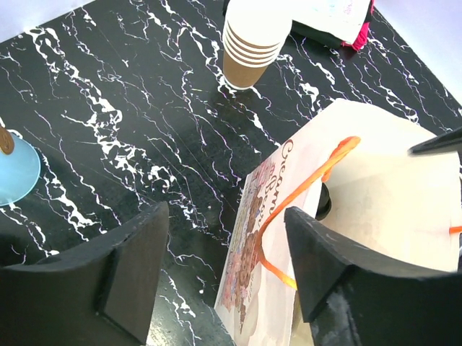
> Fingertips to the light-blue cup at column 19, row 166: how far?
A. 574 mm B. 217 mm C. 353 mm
C
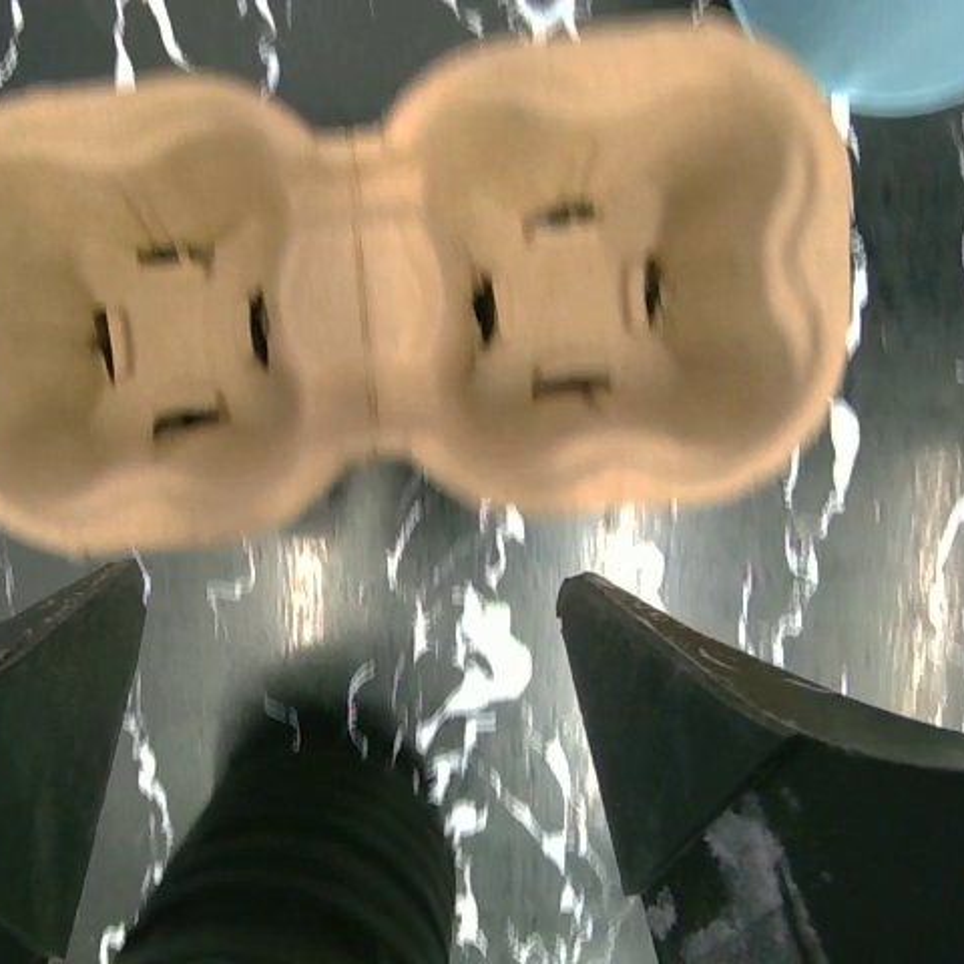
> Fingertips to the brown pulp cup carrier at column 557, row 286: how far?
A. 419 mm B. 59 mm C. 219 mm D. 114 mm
D
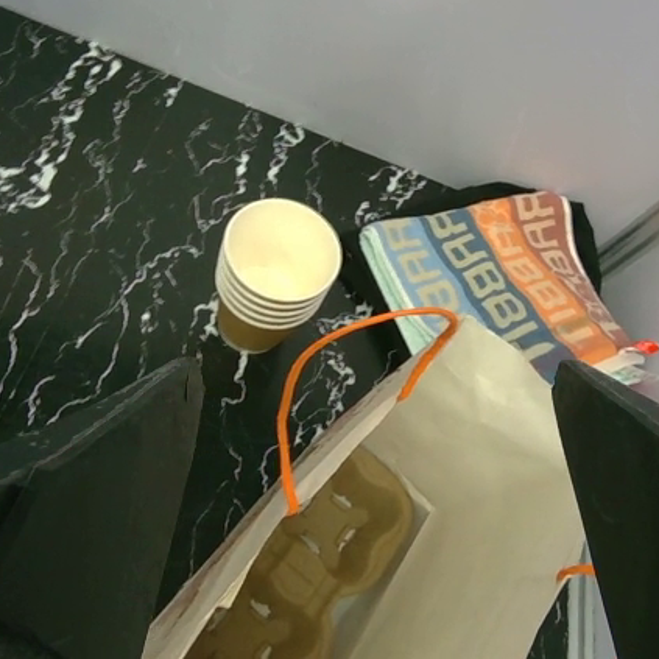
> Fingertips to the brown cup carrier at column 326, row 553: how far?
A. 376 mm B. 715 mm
A
